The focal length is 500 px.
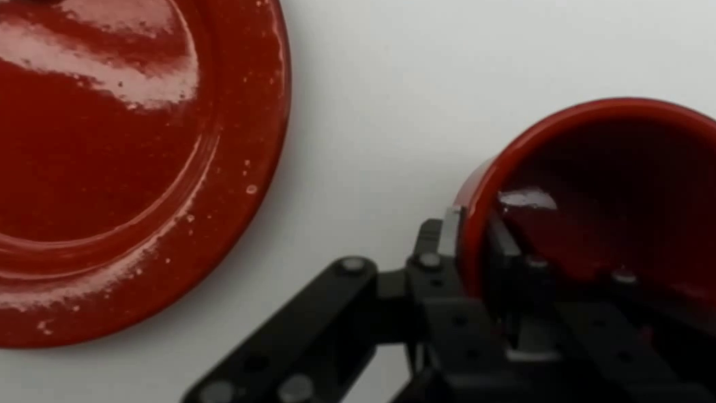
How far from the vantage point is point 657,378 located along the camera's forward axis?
0.265ft

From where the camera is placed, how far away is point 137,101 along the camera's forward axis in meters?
0.265

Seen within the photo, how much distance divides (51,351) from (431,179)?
0.223 m

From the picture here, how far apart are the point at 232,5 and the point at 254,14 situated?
1.3 cm

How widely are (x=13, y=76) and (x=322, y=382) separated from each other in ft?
0.853

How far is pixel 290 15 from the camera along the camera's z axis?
0.262 m

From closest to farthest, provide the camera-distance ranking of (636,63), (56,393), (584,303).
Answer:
(584,303)
(636,63)
(56,393)

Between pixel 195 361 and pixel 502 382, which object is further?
pixel 195 361

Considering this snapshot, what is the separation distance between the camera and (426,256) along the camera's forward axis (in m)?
0.133

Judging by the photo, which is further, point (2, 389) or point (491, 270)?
point (2, 389)

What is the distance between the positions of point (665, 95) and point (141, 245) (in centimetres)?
28.0

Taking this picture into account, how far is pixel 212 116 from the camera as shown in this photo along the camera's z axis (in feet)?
0.853

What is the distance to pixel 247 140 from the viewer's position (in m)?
0.245

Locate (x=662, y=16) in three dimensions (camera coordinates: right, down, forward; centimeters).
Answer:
(15.7, -9.6, 25.2)

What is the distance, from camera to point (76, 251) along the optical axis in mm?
267

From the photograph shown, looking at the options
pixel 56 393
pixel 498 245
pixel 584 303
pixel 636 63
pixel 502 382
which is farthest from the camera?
pixel 56 393

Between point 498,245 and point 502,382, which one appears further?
point 498,245

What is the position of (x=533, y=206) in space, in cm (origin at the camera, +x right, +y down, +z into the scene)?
(7.9, 0.2, 22.4)

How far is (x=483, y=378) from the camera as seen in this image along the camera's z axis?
82 mm

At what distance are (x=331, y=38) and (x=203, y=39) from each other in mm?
66

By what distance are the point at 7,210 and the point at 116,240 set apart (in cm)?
6.1

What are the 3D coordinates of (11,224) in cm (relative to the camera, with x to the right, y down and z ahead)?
(-18.3, 1.2, 27.0)

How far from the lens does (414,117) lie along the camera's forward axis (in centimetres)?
26.1
